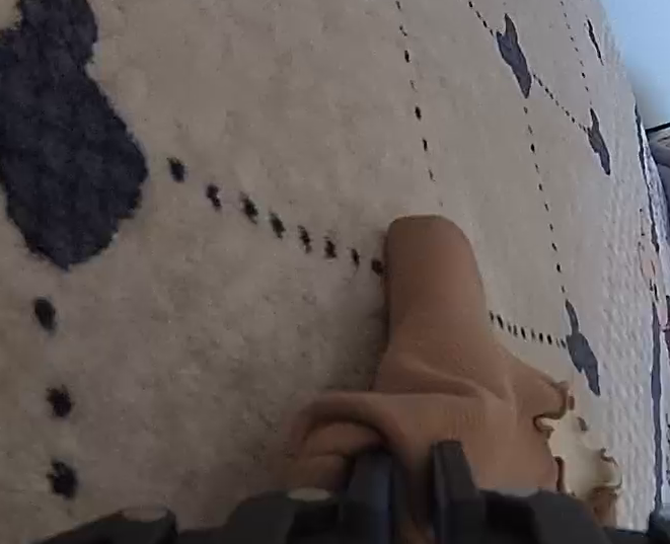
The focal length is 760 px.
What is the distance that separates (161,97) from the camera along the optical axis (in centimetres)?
18.1

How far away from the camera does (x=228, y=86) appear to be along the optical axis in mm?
209

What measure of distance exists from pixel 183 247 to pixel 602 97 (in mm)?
722

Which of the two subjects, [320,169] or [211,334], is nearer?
[211,334]

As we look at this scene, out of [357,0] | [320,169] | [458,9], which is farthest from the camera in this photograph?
[458,9]

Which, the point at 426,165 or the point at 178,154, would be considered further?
the point at 426,165

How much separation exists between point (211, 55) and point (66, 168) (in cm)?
7.2

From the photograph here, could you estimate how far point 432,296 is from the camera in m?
0.23

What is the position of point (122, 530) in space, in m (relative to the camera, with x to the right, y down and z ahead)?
(-0.028, 0.033, 0.091)

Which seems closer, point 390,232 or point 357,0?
point 390,232

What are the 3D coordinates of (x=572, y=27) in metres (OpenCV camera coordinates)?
(0.260, -0.274, 0.785)

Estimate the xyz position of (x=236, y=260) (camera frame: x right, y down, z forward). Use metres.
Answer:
(-0.025, -0.003, 0.192)

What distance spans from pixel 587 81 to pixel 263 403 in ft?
2.19

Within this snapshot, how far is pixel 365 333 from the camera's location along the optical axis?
9.49 inches

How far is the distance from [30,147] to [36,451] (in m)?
0.06

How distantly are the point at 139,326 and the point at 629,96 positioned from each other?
1067 millimetres

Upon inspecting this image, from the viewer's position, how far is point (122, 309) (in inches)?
6.04

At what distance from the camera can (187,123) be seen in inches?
7.38

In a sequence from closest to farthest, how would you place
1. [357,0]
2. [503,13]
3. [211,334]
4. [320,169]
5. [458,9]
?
1. [211,334]
2. [320,169]
3. [357,0]
4. [458,9]
5. [503,13]

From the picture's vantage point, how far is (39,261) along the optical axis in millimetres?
137

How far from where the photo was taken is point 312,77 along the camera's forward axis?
25.3cm

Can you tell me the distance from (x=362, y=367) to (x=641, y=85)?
1576 mm

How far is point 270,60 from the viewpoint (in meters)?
0.23
